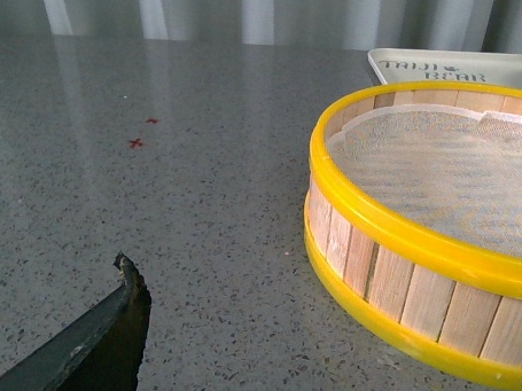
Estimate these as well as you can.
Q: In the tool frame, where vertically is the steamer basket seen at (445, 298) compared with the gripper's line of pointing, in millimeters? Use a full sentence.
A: The up/down move of the end effector in its own frame that lines it up with the steamer basket is 65 mm down.
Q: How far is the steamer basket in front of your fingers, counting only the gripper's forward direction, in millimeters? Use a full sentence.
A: The approach depth from the fingertips to the steamer basket is about 65 mm.
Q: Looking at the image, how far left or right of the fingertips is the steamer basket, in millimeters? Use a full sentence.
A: The left/right displacement of the steamer basket relative to the tool tip is 53 mm right.
